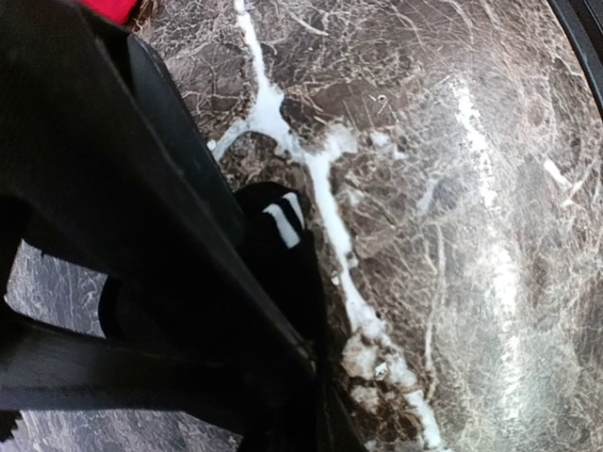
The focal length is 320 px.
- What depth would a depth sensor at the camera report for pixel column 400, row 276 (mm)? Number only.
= 89
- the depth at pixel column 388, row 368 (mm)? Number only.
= 89
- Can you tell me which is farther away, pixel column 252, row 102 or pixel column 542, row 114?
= pixel column 252, row 102
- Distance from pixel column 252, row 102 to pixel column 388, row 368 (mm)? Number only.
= 97
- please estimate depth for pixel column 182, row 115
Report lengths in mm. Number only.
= 72
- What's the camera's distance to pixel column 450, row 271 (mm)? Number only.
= 85
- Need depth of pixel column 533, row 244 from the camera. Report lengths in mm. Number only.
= 77
